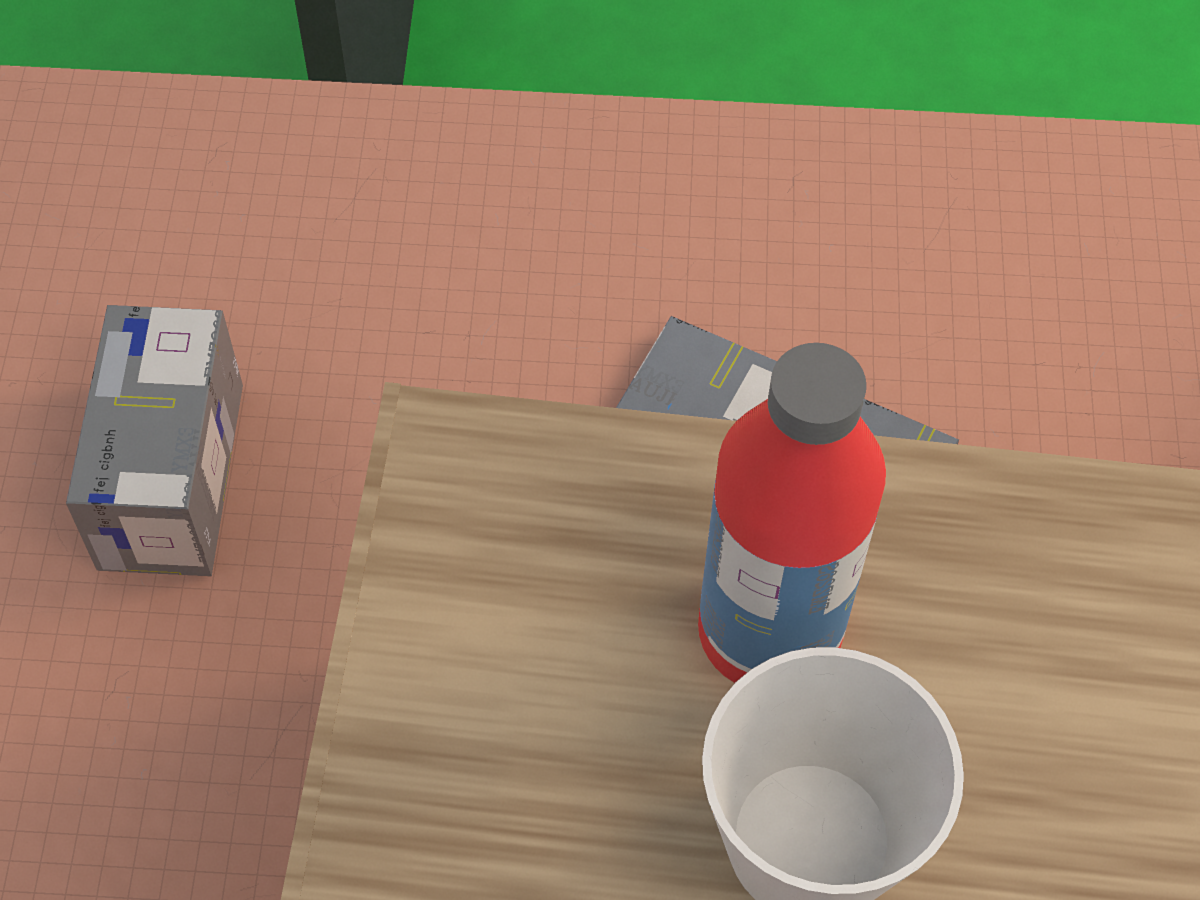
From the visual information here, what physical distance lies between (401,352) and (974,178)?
1.198 feet

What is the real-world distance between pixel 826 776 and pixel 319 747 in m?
0.191

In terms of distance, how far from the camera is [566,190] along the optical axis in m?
1.221

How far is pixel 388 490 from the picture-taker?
2.685 feet

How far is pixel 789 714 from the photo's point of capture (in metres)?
0.728

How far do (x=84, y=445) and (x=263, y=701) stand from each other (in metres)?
0.161

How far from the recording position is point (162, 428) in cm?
104.5

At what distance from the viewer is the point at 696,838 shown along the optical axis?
74.7cm

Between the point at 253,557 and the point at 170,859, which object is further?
the point at 253,557

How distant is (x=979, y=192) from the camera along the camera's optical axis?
1224 mm

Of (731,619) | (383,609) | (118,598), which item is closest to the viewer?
(731,619)

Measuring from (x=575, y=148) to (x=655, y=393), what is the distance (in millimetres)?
196

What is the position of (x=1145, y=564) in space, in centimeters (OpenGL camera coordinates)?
(21.7, -4.6, -80.5)

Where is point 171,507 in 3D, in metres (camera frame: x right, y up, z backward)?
(-0.217, -0.029, -1.022)

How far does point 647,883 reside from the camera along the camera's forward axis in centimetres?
73.8

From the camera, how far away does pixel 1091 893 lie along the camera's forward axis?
738mm

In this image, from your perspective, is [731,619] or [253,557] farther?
[253,557]
